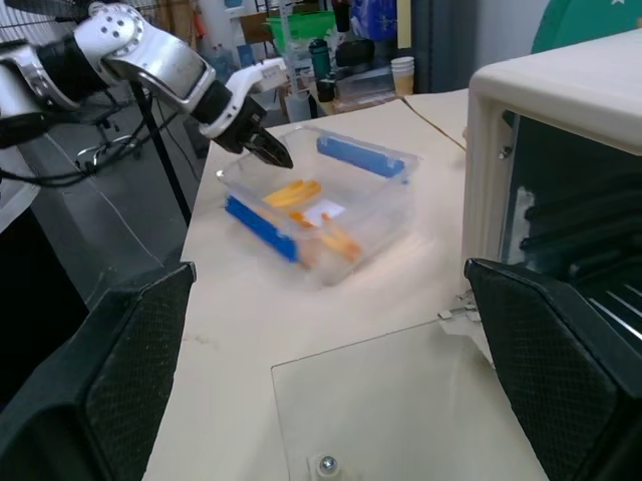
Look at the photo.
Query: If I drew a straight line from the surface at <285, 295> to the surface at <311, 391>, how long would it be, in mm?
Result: 107
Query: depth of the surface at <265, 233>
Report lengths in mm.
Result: 409
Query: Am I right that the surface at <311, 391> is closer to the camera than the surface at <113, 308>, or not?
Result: no
